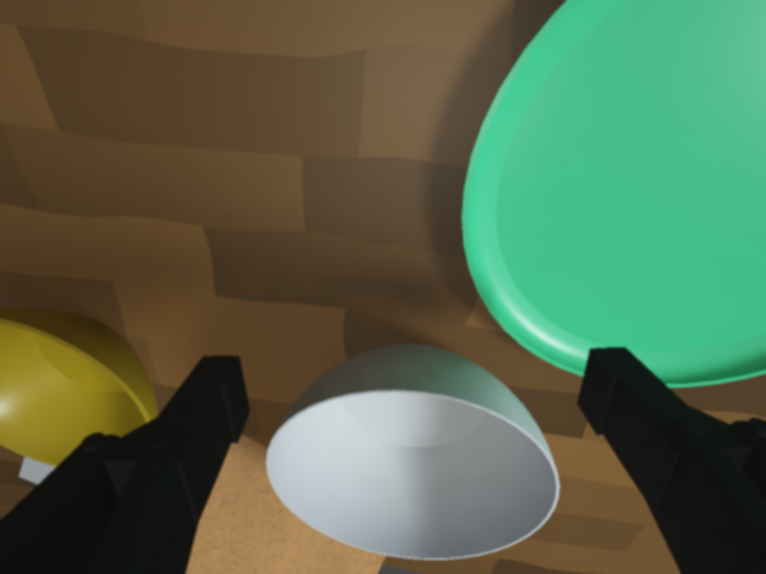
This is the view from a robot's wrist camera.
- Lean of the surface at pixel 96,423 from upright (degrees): 41
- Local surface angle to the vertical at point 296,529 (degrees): 44
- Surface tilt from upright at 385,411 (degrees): 90
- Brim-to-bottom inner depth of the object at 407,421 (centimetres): 5
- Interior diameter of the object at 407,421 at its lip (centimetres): 12
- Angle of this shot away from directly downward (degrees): 35
